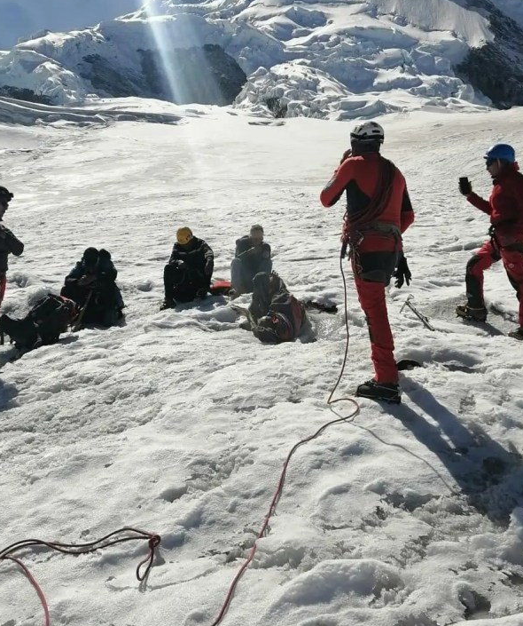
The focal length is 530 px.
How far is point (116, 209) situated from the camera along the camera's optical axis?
18117 millimetres

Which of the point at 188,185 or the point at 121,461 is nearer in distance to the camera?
the point at 121,461

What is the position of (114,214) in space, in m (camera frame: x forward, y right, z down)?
(17.22, -4.79, -3.24)

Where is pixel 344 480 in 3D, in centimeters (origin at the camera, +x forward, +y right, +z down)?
(356, 55, 111)

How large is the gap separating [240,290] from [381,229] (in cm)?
374

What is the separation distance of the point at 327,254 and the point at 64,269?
5137 millimetres

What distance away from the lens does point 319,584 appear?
283 centimetres

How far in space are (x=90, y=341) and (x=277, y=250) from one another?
5030mm

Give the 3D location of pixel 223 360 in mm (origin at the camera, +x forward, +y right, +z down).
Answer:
(5614, -394, 495)

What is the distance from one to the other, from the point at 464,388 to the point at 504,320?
2.05m

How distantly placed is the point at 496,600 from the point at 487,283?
5528 mm

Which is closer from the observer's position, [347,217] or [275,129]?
[347,217]

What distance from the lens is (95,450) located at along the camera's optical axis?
4275 mm

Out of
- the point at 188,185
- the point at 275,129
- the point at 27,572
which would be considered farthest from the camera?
the point at 275,129

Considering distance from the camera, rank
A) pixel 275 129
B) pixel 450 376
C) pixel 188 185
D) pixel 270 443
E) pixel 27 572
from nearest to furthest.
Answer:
pixel 27 572, pixel 270 443, pixel 450 376, pixel 188 185, pixel 275 129

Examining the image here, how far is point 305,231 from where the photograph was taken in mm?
12500

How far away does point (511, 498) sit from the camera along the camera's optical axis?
133 inches

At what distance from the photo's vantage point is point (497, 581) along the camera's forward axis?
280 cm

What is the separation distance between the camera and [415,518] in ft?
10.7

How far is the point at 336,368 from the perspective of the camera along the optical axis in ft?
16.9

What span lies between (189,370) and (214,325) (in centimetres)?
147

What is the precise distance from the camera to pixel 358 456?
12.5 feet
